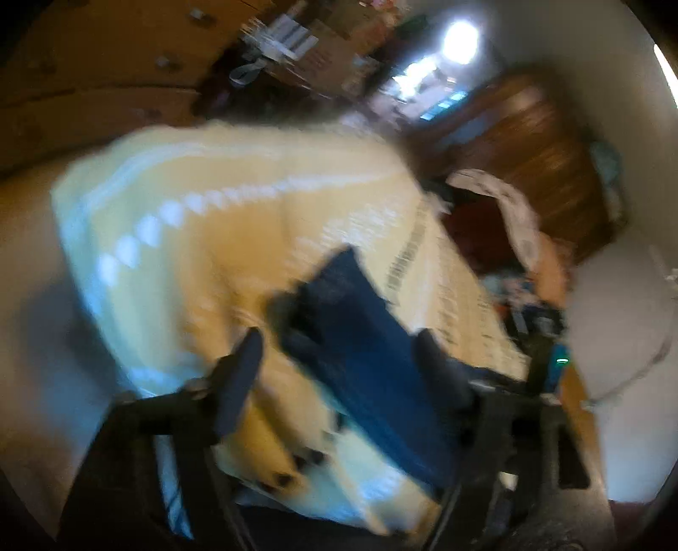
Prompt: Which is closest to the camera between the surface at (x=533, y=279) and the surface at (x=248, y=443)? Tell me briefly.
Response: Looks like the surface at (x=248, y=443).

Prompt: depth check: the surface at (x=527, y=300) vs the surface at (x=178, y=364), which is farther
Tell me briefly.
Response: The more distant is the surface at (x=527, y=300).

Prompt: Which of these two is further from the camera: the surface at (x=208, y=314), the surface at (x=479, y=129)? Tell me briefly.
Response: The farther one is the surface at (x=479, y=129).

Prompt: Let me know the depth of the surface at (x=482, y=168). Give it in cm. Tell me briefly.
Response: Around 175 cm.

